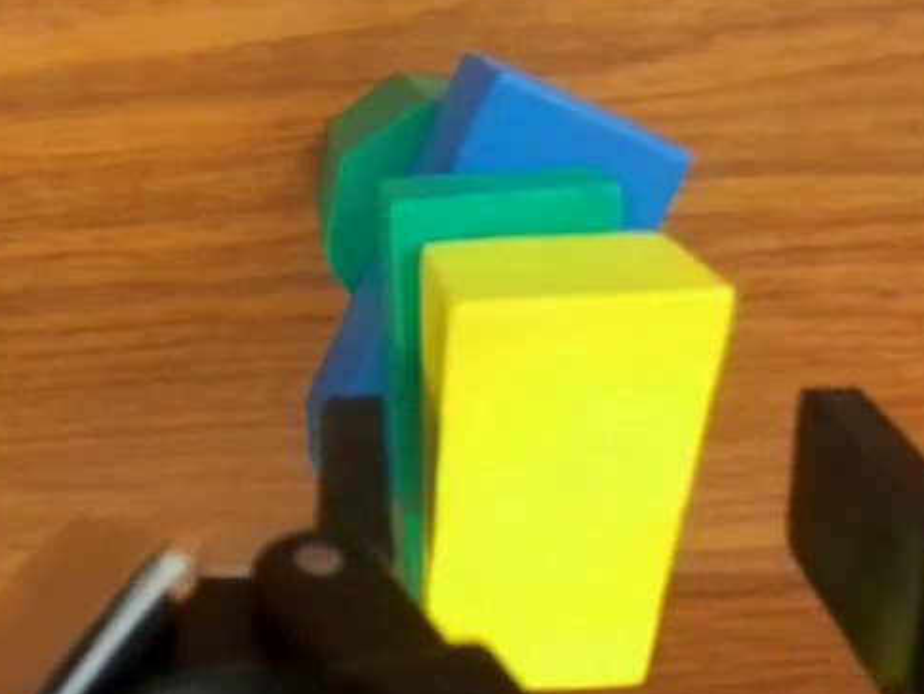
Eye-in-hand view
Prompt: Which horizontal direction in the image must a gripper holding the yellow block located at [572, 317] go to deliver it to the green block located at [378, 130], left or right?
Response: left

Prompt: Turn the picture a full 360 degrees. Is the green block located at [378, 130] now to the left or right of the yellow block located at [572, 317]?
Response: left

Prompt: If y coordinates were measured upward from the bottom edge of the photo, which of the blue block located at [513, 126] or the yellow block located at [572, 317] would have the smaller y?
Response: the yellow block

